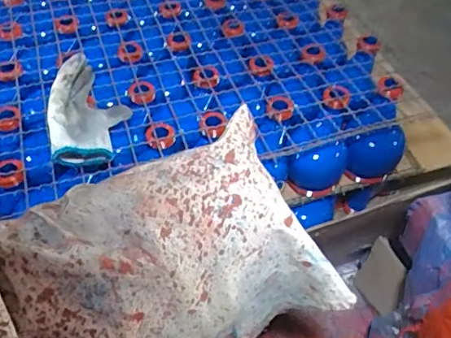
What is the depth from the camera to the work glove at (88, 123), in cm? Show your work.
Edges: (81, 52), (81, 165)
Physical span parallel to the image plane ≈ 16.0 cm
Span in pixels = 165 − 52 = 113 px
Focal length ≈ 470 px
Distance = focal length × physical span ÷ span in pixels = 470 × 16.0 ÷ 113 = 66.5 cm
